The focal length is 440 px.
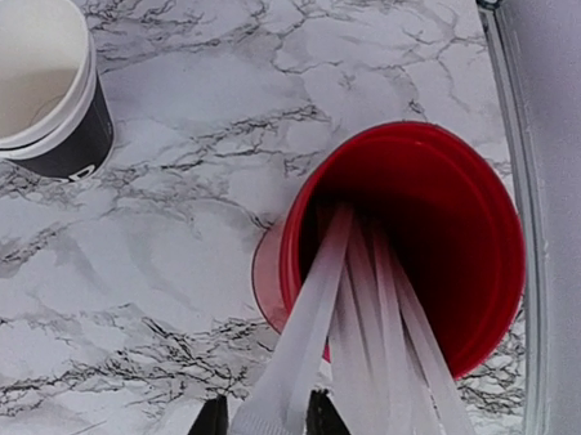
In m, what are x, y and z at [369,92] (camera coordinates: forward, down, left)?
(0.347, -0.101, -0.064)

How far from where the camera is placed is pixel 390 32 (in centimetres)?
36.3

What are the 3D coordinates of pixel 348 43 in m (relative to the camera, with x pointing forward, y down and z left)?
(0.353, -0.146, -0.050)

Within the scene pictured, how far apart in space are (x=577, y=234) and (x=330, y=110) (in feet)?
0.861

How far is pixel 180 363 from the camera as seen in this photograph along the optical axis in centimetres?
28.6

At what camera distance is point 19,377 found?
0.862 feet

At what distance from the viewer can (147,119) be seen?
0.313 metres

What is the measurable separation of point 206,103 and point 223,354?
18.3cm

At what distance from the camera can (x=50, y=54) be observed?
222 millimetres

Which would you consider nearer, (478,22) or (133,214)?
(133,214)

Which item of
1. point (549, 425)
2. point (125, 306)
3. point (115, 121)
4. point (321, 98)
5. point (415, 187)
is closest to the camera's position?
point (415, 187)

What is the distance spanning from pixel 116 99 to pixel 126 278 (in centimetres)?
13.5

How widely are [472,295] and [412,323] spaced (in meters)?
0.037

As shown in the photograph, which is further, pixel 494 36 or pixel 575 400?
pixel 494 36

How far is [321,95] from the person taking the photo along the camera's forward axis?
0.339m

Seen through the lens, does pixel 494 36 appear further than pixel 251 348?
Yes

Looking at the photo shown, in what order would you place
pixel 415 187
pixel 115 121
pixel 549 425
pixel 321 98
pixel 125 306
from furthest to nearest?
1. pixel 549 425
2. pixel 321 98
3. pixel 115 121
4. pixel 125 306
5. pixel 415 187

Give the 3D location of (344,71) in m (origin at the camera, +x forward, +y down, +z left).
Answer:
(0.347, -0.118, -0.045)

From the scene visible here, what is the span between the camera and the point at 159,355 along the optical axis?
0.933ft

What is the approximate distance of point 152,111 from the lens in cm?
31.4

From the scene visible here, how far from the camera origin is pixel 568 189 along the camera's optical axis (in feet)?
1.221

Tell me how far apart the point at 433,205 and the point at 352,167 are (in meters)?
0.050

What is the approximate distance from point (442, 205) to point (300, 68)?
178 millimetres
